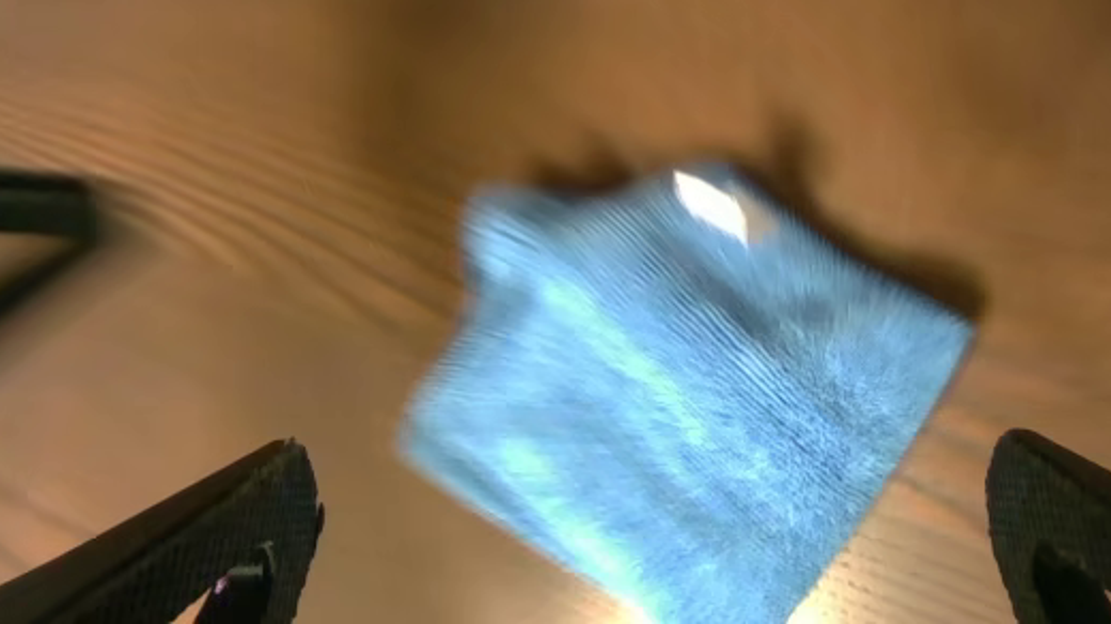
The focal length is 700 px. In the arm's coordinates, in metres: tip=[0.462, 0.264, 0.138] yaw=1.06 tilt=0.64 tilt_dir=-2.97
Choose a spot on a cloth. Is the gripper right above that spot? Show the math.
Cloth: at (674, 400)
Spot straight below the gripper: (812, 378)
Offset right in the picture ≈ -0.042 m
Offset up in the picture ≈ -0.010 m
Picture right, in the arm's axes = (cos(yaw), sin(yaw)) = (cos(1.06), sin(1.06)) = (0.489, 0.872)
Picture up, in the arm's axes = (-sin(yaw), cos(yaw)) = (-0.872, 0.489)
Move = offset right · picture right + offset up · picture up = -0.042 · (0.489, 0.872) + (-0.010) · (-0.872, 0.489) = (-0.012, -0.042) m
Goal = tip + move = (0.462, 0.264) + (-0.012, -0.042) = (0.450, 0.222) m
Distance to move = √((-0.012)² + (-0.042)²) = 0.044 m
Lined up (within 0.02 m)? 0.044 ≥ 0.02, so no
